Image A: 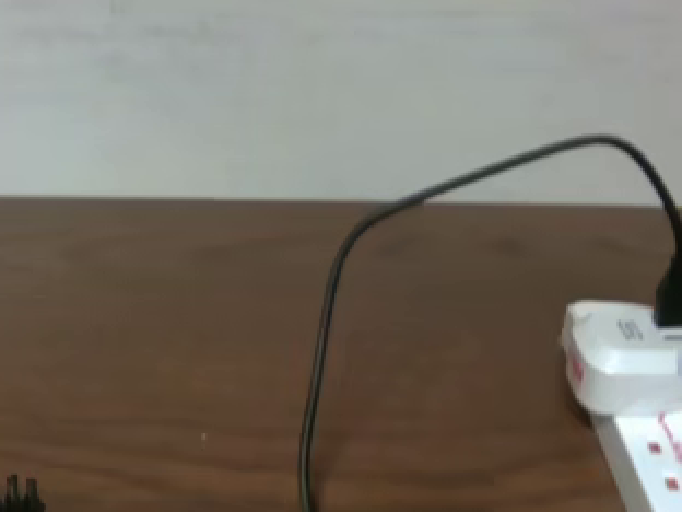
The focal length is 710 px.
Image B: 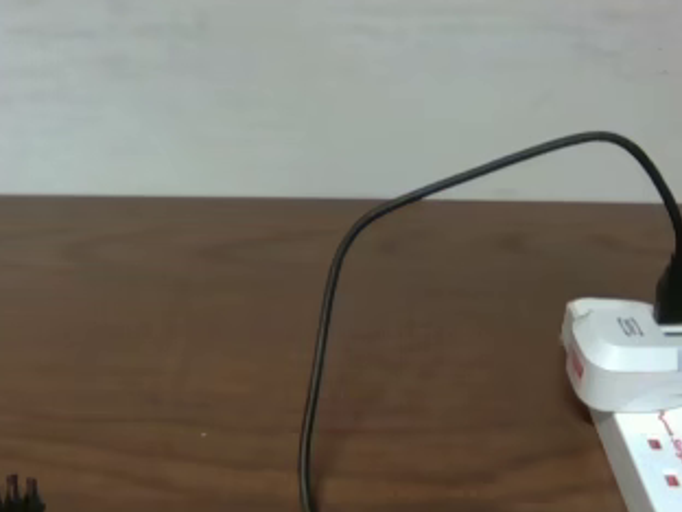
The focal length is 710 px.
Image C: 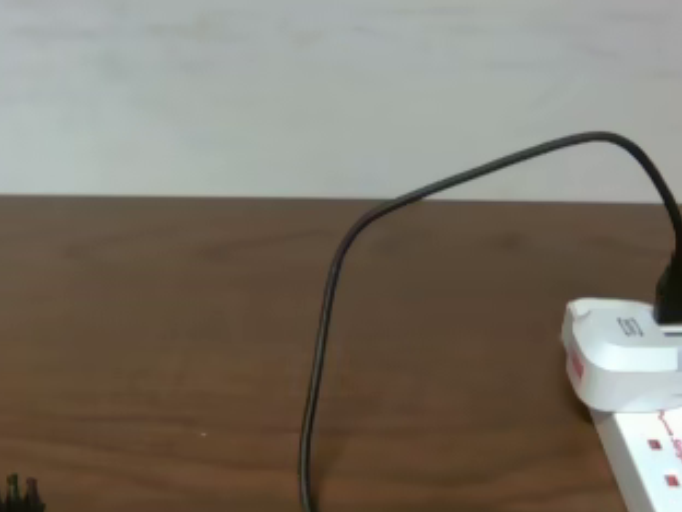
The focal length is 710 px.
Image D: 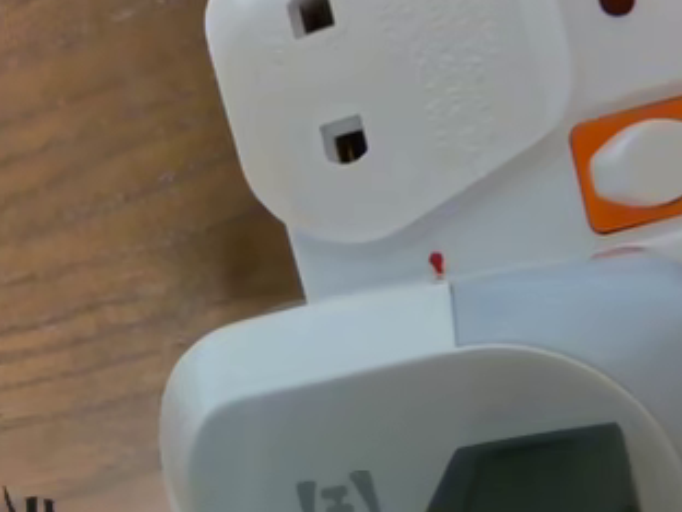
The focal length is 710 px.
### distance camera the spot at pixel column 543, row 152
9.5 centimetres

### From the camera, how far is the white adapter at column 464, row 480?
6.2 centimetres

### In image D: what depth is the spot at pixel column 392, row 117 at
9.9 centimetres

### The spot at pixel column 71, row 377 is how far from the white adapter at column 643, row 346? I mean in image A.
30.7 centimetres

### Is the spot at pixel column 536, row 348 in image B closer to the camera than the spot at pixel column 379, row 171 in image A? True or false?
true

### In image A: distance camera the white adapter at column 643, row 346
32.4 centimetres

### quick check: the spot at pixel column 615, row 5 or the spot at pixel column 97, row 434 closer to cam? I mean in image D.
the spot at pixel column 615, row 5

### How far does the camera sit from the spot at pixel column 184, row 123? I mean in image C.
60.8 centimetres

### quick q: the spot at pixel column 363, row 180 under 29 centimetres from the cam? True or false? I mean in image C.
false

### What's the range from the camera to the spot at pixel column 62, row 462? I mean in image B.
34.2 centimetres

